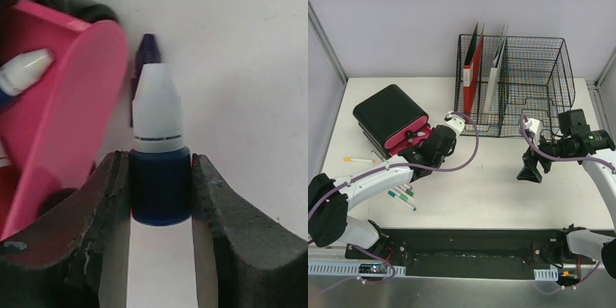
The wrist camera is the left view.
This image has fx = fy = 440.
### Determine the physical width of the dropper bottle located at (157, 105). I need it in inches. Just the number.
0.6

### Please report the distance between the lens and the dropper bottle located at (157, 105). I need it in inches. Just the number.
5.5

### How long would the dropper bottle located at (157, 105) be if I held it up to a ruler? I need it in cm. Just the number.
5.2

